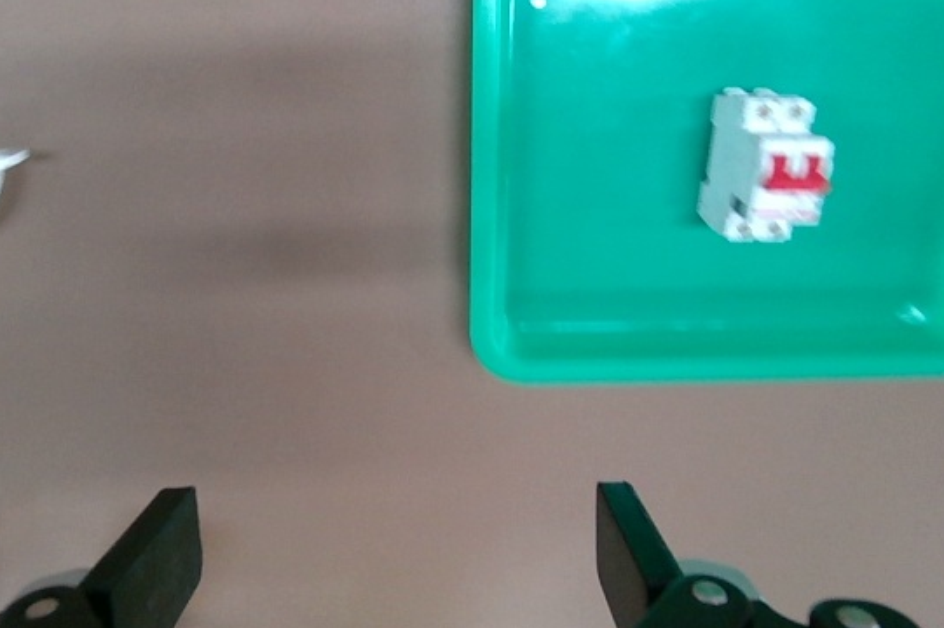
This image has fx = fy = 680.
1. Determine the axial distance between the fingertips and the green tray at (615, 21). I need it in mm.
229mm
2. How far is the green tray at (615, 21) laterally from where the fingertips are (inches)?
right: 4.3in
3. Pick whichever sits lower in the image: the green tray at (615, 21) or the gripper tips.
the gripper tips
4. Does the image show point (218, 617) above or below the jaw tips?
below
